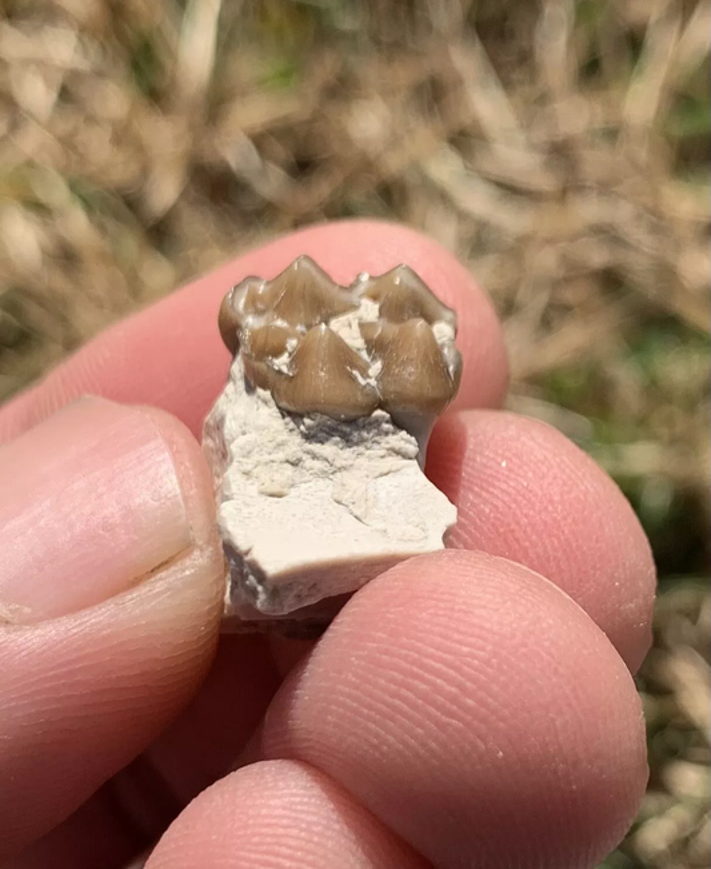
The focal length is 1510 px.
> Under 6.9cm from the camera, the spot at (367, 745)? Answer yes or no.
no
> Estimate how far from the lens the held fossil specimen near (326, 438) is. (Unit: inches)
3.6in
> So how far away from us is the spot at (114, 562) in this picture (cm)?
9.1cm
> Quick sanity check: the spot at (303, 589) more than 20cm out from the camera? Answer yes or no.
no
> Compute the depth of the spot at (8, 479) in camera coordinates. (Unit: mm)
94mm
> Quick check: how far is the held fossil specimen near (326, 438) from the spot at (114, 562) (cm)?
1.5cm
